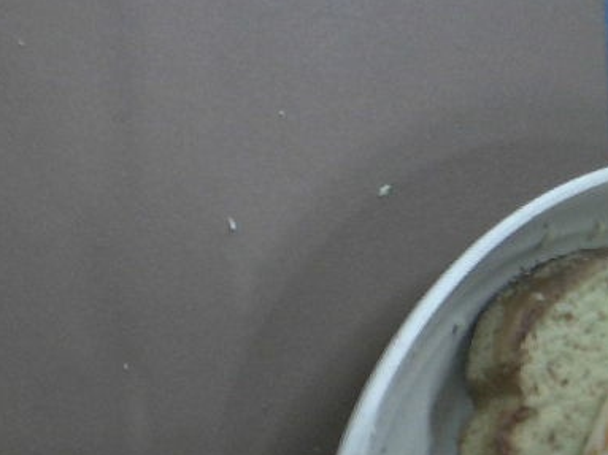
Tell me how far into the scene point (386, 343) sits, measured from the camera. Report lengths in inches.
7.1 inches
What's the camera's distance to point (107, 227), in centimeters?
15.9 centimeters
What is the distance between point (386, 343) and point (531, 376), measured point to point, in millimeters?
35 millimeters
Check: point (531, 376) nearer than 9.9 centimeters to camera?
no
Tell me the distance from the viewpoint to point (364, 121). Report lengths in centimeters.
18.4 centimeters
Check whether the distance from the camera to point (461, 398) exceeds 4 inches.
yes
